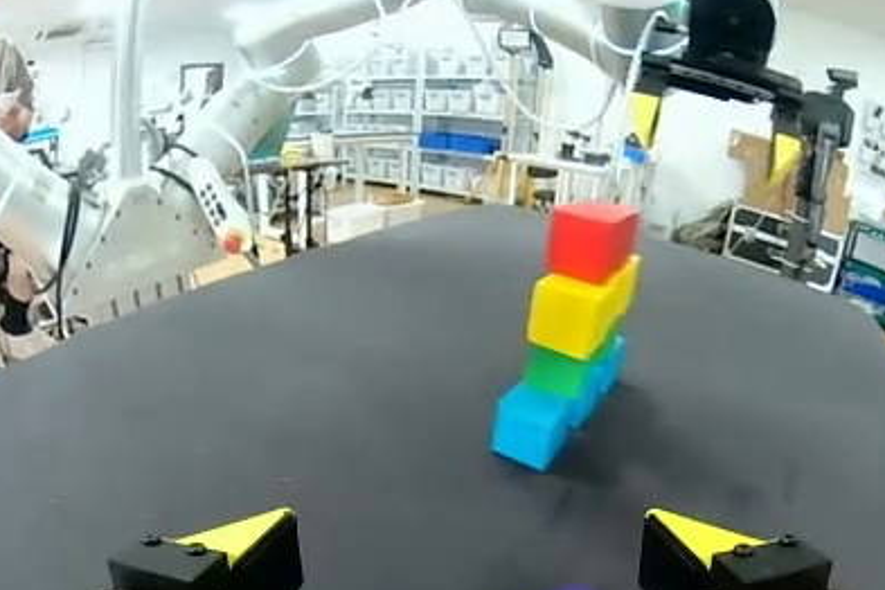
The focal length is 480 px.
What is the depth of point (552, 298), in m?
0.210
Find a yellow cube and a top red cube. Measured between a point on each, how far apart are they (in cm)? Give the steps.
Yellow cube: pixel (570, 320), depth ≈ 20.9 cm
Top red cube: pixel (595, 233), depth ≈ 20.4 cm
Offset in the image plane ≈ 4.1 cm
Depth offset = 20.9 - 20.4 = 0.5 cm
Straight-line distance = √(offset in the image plane² + depth offset²) = √(4.1² + 0.5²) = 4.1 cm
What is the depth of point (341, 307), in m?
0.379
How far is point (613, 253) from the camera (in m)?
0.217
